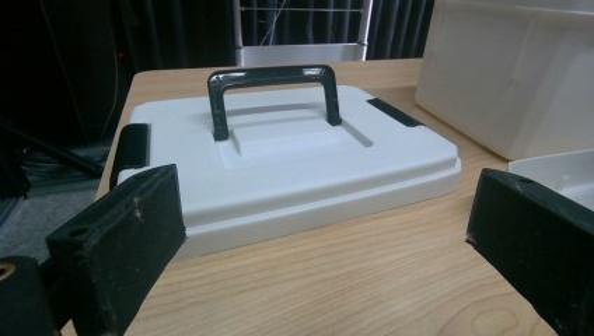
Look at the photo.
**Question:** Estimate the distance between the camera and the surface at (470,151). (Unit: cm)
**Answer:** 28

**Question:** Estimate the distance between the camera and the surface at (132,119). (Unit: cm)
**Answer:** 25

**Question:** Estimate the distance between the camera and the surface at (244,160). (Unit: cm)
**Answer:** 21

**Question:** Estimate the distance between the camera and the surface at (241,209). (Unit: cm)
**Answer:** 17

**Question:** Estimate the distance between the camera and the surface at (251,62). (Unit: cm)
**Answer:** 166

**Question:** Estimate the distance between the camera and the surface at (157,177). (Unit: cm)
**Answer:** 8

**Question:** How far apart are the surface at (470,151) and the surface at (157,177) in real space, point to point, in cm?
**Answer:** 28

